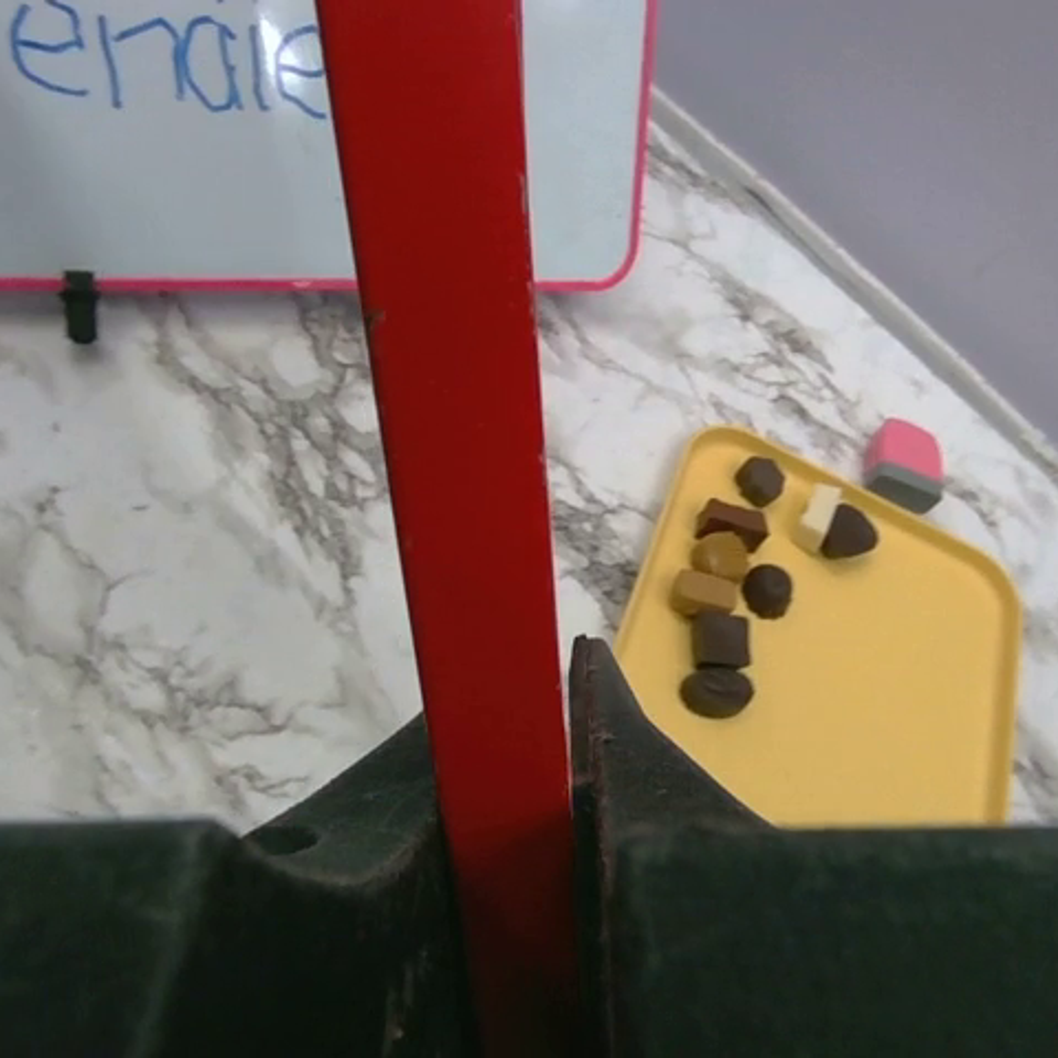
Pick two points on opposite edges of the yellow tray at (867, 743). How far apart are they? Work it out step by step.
True size ≈ 21.9 cm
Edges: (643, 570), (1009, 748)
Apparent size = √((1009 - 643)² + (748 - 570)²) = 407 px
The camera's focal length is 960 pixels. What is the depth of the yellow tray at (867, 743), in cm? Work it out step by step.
Depth = focal length · true size / apparent size = 960 · 21.9 / 407 = 51.7 cm
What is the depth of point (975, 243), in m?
0.64
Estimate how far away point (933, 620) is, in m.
0.54
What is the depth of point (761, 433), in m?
0.57
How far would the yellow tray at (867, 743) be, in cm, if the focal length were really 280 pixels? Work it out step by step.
Depth = focal length · true size / apparent size = 280 · 21.9 / 407 = 15.1 cm
